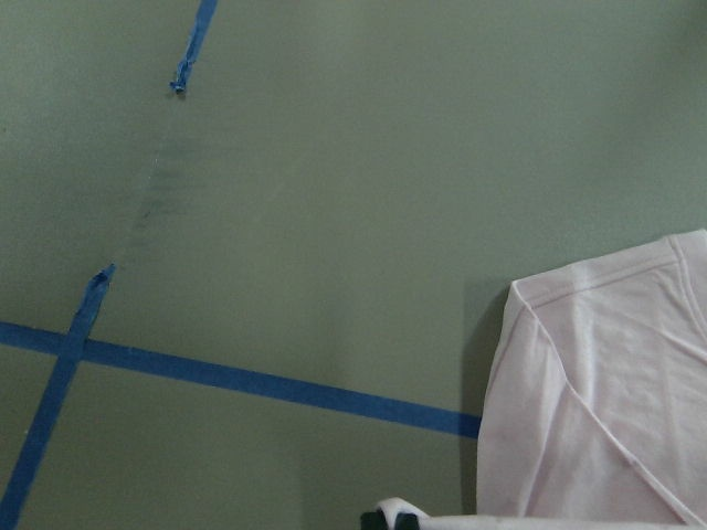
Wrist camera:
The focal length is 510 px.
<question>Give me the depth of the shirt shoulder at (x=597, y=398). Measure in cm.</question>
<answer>Its depth is about 24.0cm.</answer>
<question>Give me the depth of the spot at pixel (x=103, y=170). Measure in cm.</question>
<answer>Its depth is about 27.2cm.</answer>
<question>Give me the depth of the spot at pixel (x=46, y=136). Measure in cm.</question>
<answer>Its depth is about 27.7cm.</answer>
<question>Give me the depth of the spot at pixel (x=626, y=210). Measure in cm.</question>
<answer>Its depth is about 28.1cm.</answer>
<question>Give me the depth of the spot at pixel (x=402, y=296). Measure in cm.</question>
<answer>Its depth is about 25.5cm.</answer>
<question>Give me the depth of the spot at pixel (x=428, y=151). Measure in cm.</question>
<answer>Its depth is about 28.8cm.</answer>
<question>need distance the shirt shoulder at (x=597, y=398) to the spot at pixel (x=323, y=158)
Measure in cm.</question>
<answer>Straight line: 18.3cm.</answer>
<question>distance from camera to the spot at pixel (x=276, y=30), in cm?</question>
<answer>Roughly 31.4cm.</answer>
